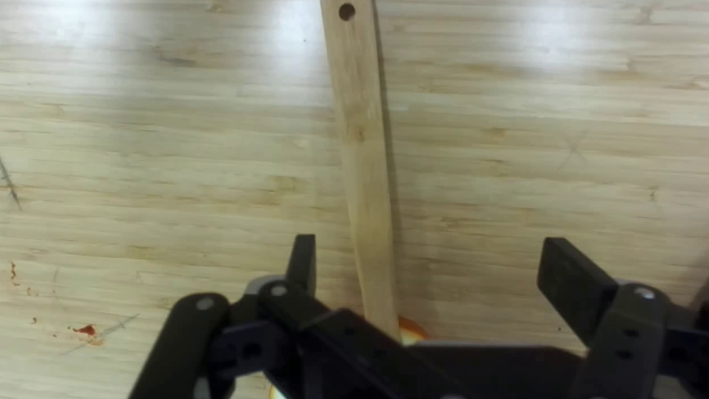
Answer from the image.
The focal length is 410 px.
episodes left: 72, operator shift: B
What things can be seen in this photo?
A long flat wooden utensil, part of a round orange-rimmed object and black gripper fingers are in view over a light wood-grain surface with a few red stains.
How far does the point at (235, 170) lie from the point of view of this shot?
22.4 cm
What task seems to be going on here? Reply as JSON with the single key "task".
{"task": "reaching toward a wooden utensil, perhaps to pick it up or place it"}
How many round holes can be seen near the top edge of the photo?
There is one round hole near the top edge.
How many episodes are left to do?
There are 72 episodes left.
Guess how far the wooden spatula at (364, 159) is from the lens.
20.1 cm
